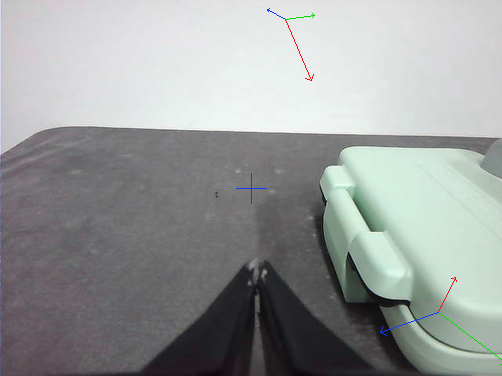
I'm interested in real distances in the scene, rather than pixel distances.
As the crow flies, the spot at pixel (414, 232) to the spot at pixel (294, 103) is 19 inches.
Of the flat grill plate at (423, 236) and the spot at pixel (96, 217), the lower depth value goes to the flat grill plate at (423, 236).
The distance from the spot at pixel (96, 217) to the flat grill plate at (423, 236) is 13 inches.
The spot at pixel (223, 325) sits 3 inches from the camera.
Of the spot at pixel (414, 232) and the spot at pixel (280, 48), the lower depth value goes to the spot at pixel (414, 232).
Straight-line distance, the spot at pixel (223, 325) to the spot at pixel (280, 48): 25 inches.
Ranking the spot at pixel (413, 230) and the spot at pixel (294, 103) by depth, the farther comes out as the spot at pixel (294, 103).
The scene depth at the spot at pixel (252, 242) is 15 inches.
